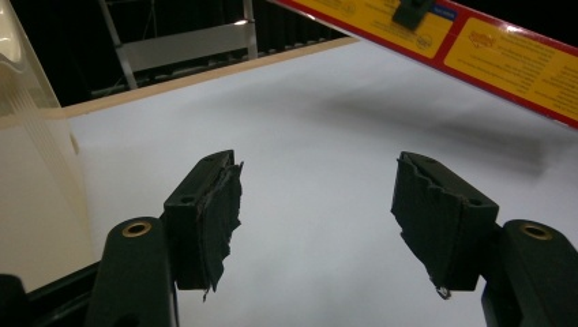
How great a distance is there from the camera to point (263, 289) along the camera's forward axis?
203 mm

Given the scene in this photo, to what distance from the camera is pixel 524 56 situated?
23.6cm

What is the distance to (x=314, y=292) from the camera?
0.655 ft

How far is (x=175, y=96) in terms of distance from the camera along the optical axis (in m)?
0.45

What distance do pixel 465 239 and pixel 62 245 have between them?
22.9cm

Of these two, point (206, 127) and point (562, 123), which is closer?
point (562, 123)

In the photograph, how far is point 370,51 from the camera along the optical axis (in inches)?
23.27

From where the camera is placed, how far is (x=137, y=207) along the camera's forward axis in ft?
0.88

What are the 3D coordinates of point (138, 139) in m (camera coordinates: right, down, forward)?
(-0.183, -0.029, 0.358)

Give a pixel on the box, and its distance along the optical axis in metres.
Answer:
(477, 47), 0.243 metres

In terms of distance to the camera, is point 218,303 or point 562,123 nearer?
point 218,303

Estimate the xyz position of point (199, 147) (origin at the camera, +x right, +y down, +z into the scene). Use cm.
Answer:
(-10.3, -1.8, 34.0)

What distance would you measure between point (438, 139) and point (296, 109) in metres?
0.18

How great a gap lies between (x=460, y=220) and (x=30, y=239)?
216 millimetres

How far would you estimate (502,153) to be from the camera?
31.4 cm

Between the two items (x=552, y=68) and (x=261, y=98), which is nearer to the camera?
(x=552, y=68)

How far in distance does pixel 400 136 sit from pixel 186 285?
315 millimetres

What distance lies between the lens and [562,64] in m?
0.23
